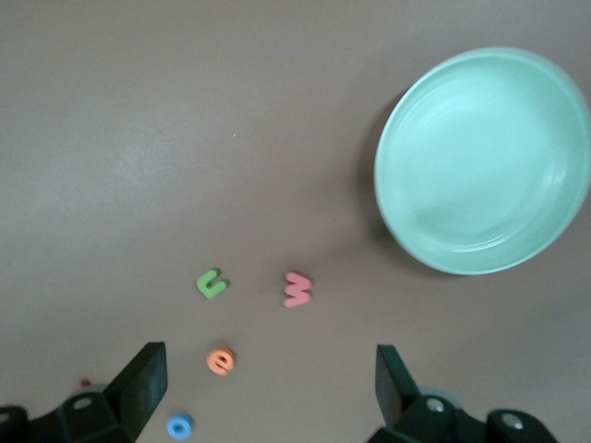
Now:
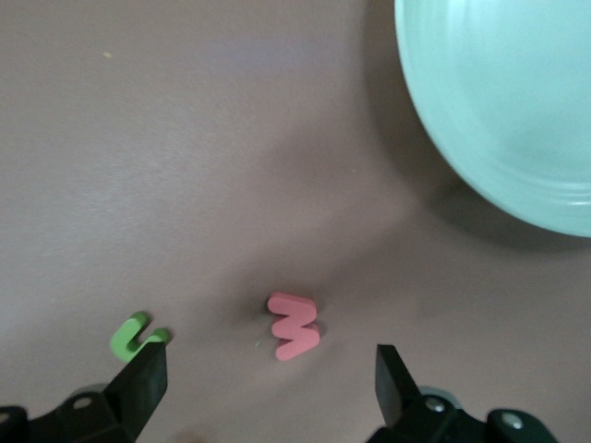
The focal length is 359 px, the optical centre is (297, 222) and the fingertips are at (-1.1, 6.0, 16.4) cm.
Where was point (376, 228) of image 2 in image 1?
[347, 244]
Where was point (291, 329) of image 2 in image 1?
[295, 291]
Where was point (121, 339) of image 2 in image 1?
[204, 280]
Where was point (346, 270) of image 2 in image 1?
[329, 265]
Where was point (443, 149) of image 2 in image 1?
[383, 213]
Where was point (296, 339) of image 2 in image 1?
[297, 297]
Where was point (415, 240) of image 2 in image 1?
[365, 254]
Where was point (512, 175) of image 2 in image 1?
[417, 233]
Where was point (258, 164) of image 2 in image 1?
[290, 195]
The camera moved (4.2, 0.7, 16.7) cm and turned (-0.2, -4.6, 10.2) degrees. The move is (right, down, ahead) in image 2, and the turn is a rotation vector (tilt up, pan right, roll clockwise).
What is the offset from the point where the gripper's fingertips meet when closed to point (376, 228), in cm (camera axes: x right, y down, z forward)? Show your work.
Match in image 1: (347, 244)
Lens distortion: small
With the camera's turn undone = (347, 244) rotated by (0.2, 4.6, -10.2) degrees = (380, 231)
Shift in x = 380 - 376 = 4 px, too small to triangulate
Depth ≈ 18.2 cm
Right of the camera = (x - centre x) · depth / focal length = (376 - 297) · 18.2 / 359 = 4.0 cm
Down from the camera = (y - centre y) · depth / focal length = (228 - 222) · 18.2 / 359 = 0.3 cm
Offset = (right, down, depth) - fingertips = (4.0, 0.3, 18.2) - (-1.1, 6.0, 16.4) = (5.1, -5.7, 1.8) cm
Between the fingers? no
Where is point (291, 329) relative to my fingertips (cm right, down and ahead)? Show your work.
Match in image 1: (295, 291)
Lens distortion: small
With the camera's turn undone = (295, 291) rotated by (0.2, 4.6, -10.2) degrees = (336, 287)
Shift in x = 336 - 291 = 45 px
Pixels from centre = 336 - 297 = 39 px
Depth = (focal length · move right - pixels from centre · move ahead) / shift = (359 · 4.2 - 39 · 16.7) / 45 = (1507.8 - 651.3) / 45 = 856.5 / 45 = 19.0 cm
Right of the camera = (x - centre x) · depth / focal length = (291 - 297) · 19.0 / 359 = -0.3 cm
Down from the camera = (y - centre y) · depth / focal length = (329 - 222) · 19.0 / 359 = 5.7 cm
Offset = (right, down, depth) - fingertips = (-0.3, 5.7, 19.0) - (-1.1, 6.0, 16.4) = (0.8, -0.3, 2.6) cm
Between the fingers? no
